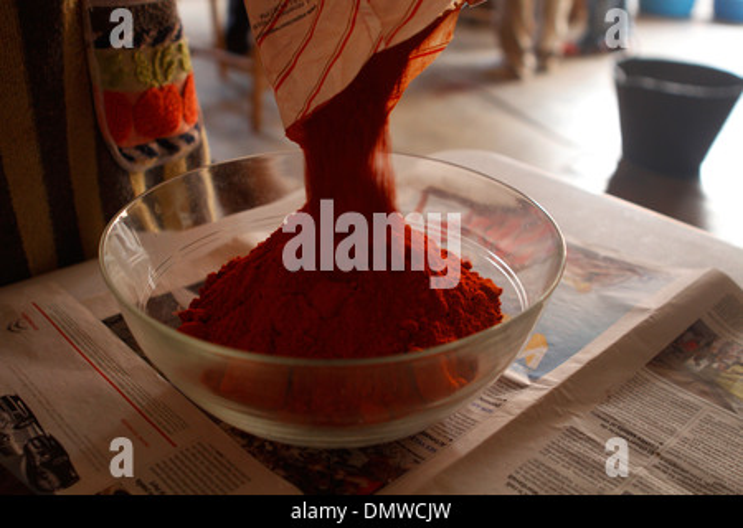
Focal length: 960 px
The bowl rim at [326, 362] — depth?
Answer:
494 millimetres
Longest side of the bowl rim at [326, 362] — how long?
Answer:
238 millimetres
